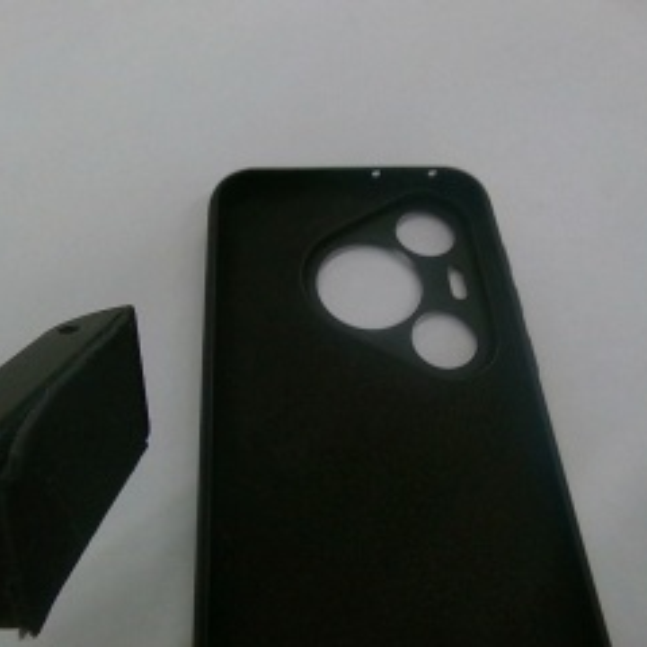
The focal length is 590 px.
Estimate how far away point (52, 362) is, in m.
0.076
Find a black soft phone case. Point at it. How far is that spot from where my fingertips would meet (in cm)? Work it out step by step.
Where the fingertips would meet: at (406, 357), depth: about 11.2 cm
Black soft phone case: at (389, 532), depth: about 12.8 cm
Ahead = object depth - fingertip depth = 12.8 - 11.2 = 1.6 cm
Right of the fingertips: about -0.2 cm
Down from the fingertips: about 3.9 cm
Total distance = sqrt(ahead^2 + right^2 + down^2) = sqrt(1.6^2 + (-0.2)^2 + 3.9^2) = 4.2 cm
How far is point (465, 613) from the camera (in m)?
0.121
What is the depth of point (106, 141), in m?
0.182
